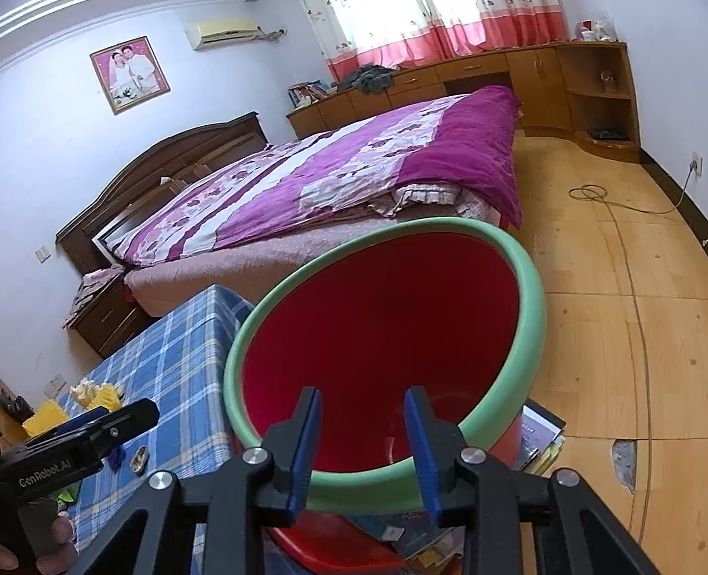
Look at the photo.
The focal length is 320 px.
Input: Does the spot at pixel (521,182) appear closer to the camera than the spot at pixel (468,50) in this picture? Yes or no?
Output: yes
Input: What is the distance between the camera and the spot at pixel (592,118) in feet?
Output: 5.3 ft
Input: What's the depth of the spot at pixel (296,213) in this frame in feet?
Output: 2.7 ft
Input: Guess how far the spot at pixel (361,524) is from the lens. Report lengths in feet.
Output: 1.0 ft
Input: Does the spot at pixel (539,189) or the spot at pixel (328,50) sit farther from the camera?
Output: the spot at pixel (328,50)
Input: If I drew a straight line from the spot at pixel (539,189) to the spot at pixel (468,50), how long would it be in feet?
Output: 6.0 ft
